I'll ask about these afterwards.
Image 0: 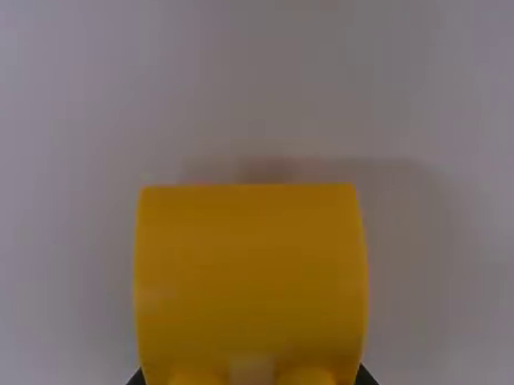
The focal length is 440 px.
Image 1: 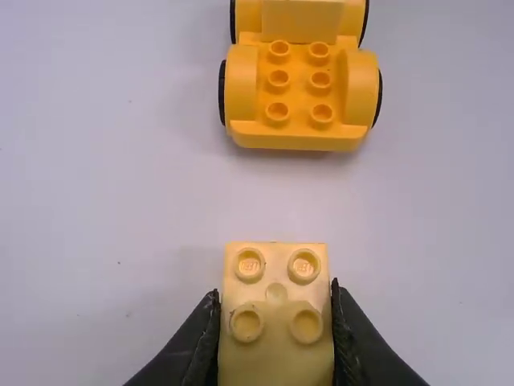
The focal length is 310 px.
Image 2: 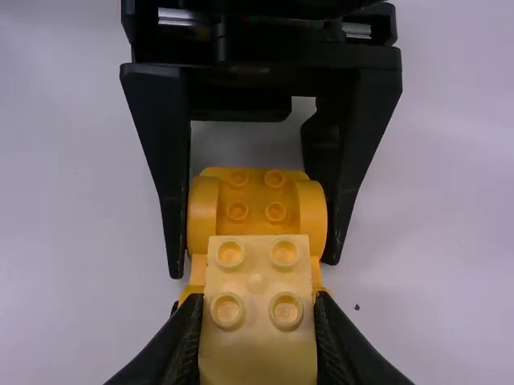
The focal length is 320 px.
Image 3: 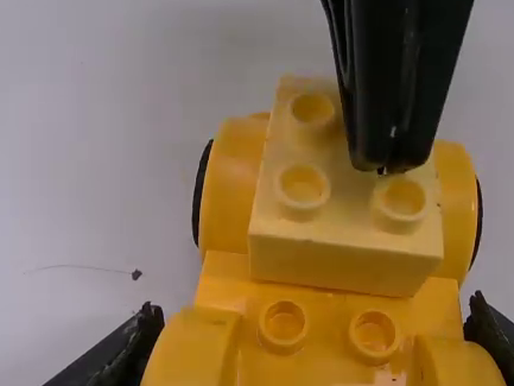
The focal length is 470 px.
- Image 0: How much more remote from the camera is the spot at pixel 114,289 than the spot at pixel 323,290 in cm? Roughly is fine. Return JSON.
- {"estimate_cm": 3}
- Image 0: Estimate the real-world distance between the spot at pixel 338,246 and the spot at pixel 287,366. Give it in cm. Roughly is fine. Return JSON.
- {"estimate_cm": 2}
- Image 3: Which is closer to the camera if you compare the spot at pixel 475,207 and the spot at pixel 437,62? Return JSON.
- {"estimate": "spot at pixel 437,62"}
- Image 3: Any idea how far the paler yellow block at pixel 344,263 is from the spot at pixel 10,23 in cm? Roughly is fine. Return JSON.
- {"estimate_cm": 15}
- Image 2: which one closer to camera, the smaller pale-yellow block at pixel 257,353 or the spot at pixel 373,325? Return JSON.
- {"estimate": "smaller pale-yellow block at pixel 257,353"}
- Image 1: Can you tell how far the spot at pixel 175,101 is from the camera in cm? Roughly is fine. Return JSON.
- {"estimate_cm": 14}
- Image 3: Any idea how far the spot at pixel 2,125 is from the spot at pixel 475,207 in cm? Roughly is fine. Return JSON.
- {"estimate_cm": 13}
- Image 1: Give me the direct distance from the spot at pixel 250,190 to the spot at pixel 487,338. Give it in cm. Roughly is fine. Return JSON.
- {"estimate_cm": 10}
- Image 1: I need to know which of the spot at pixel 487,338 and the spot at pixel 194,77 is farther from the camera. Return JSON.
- {"estimate": "spot at pixel 194,77"}
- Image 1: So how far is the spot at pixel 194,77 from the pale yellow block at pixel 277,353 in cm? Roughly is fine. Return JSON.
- {"estimate_cm": 13}
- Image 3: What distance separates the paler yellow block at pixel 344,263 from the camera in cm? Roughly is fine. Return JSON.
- {"estimate_cm": 8}
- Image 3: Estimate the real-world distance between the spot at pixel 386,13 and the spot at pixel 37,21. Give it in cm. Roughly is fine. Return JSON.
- {"estimate_cm": 15}
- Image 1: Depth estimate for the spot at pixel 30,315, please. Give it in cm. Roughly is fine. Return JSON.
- {"estimate_cm": 11}
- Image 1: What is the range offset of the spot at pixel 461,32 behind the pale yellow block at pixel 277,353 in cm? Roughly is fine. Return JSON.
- {"estimate_cm": 8}
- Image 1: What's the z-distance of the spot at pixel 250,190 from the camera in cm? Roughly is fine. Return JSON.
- {"estimate_cm": 13}
